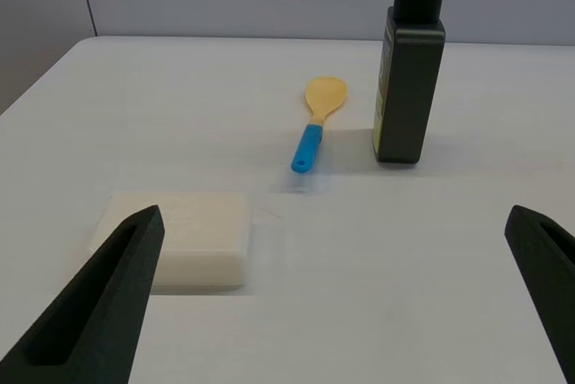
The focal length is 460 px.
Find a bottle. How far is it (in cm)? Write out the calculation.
Position in the image: (415, 30)
Edge pixels: (381, 66), (437, 74)
Apparent size = sqrt((437 - 381)^2 + (74 - 66)^2) = 57 px
Real size: about 3.9 cm
Depth = focal length * real size / apparent size = 460 * 3.9 / 57 = 31.5 cm
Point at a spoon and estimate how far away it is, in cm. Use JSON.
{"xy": [326, 88], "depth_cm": 45.6}
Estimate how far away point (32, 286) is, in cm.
25.7
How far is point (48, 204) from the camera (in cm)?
31.4
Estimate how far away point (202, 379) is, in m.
0.214
